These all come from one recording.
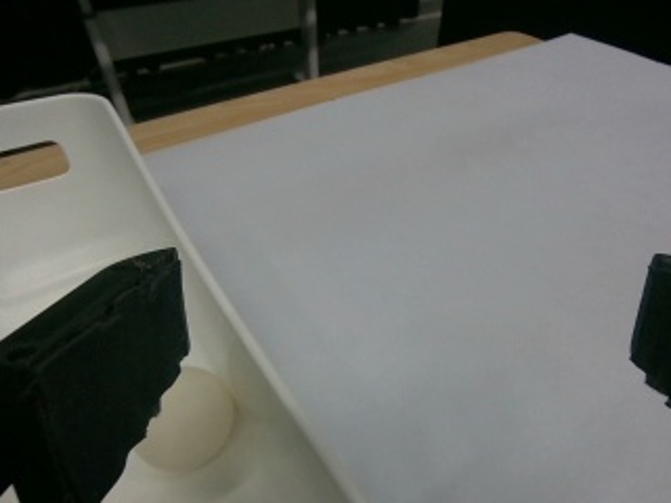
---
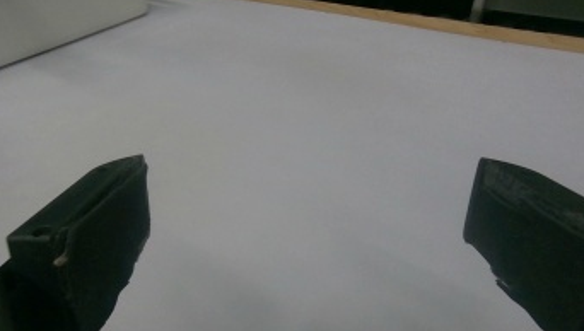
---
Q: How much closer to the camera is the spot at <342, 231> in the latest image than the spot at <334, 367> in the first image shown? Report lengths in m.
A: 0.033 m
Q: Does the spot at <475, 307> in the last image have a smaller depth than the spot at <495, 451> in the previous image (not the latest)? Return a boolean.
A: true
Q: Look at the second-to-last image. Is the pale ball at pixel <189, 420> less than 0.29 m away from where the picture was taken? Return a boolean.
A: true
